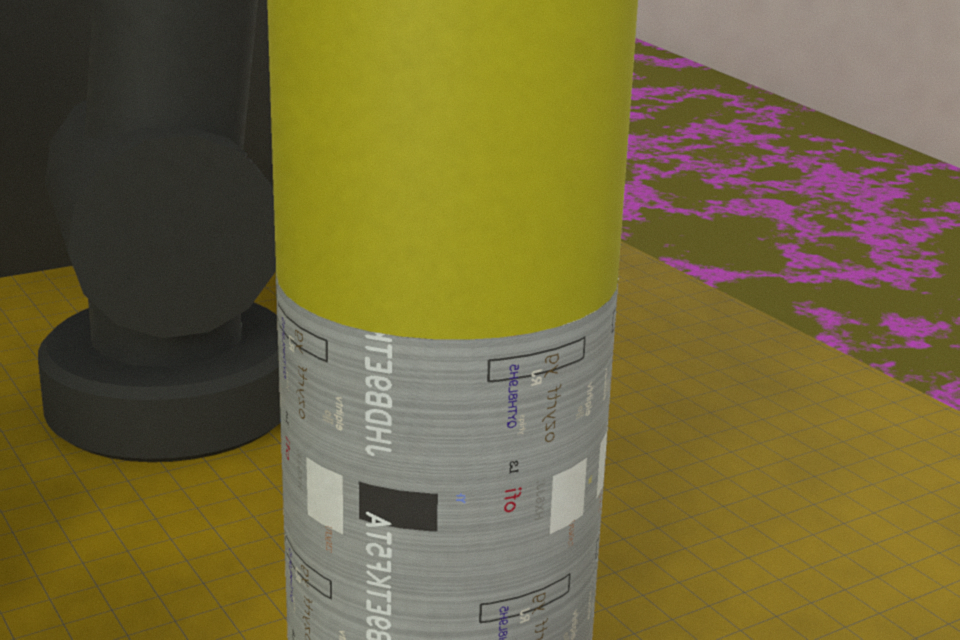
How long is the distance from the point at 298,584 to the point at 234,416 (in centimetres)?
21.5

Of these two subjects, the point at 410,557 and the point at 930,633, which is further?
the point at 930,633

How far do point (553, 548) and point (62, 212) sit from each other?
0.953ft

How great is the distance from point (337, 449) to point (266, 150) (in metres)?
0.505

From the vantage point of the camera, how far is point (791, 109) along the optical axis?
4089mm

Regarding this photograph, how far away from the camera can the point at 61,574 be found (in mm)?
495

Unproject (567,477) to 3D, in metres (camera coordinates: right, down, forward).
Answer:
(0.022, 0.040, 0.345)

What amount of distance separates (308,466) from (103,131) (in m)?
0.251

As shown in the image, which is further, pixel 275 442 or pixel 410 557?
pixel 275 442

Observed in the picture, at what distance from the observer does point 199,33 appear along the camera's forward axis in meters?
0.529

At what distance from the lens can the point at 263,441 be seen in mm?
591

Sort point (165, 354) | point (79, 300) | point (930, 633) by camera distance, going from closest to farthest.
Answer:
1. point (930, 633)
2. point (165, 354)
3. point (79, 300)

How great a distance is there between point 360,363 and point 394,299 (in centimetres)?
2.0

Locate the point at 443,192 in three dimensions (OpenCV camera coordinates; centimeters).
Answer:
(-0.8, -2.8, 30.1)

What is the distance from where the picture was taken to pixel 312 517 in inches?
13.82

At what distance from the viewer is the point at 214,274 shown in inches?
21.80

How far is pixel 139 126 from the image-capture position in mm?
538

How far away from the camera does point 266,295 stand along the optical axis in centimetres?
74.3

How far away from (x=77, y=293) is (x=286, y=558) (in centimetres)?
40.4

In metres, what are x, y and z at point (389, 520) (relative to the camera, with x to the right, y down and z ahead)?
(-0.022, 0.049, 0.336)

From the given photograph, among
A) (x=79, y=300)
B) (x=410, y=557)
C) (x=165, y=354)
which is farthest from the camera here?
(x=79, y=300)

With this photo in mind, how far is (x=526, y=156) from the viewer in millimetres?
302

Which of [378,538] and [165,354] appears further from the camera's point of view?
[165,354]
